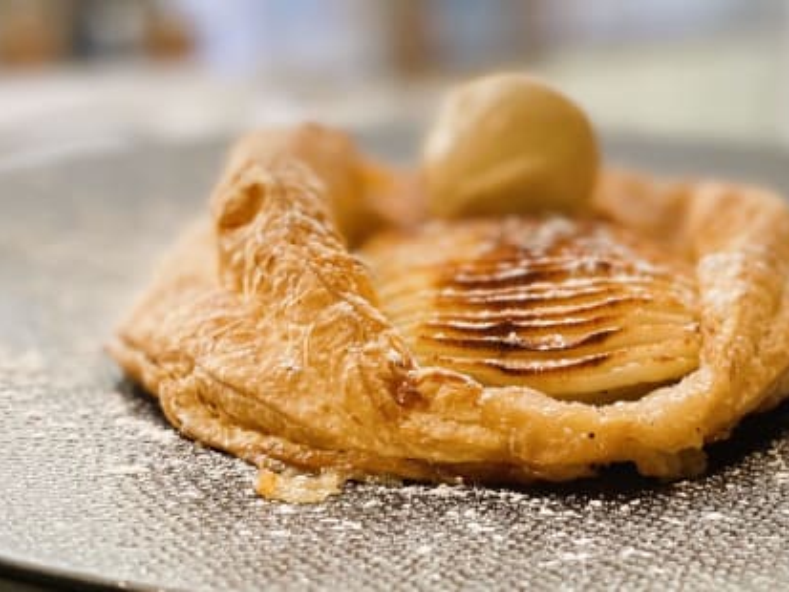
true width of the vanilla ice cream scoop at (509, 151)	3.5 centimetres
the vanilla ice cream scoop at (509, 151) → the golden brown pastry crust at (390, 413) length	8.9 centimetres
farther object (the golden brown pastry crust at (390, 413) | the vanilla ice cream scoop at (509, 151))	the vanilla ice cream scoop
